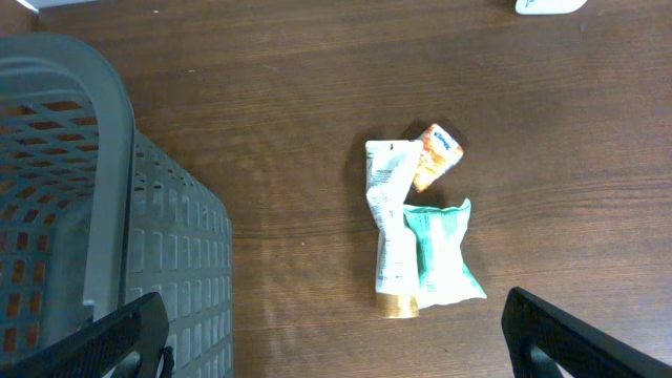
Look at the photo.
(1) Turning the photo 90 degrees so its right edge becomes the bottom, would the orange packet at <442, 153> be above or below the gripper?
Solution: below
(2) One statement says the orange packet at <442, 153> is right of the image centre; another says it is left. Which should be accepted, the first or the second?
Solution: the first
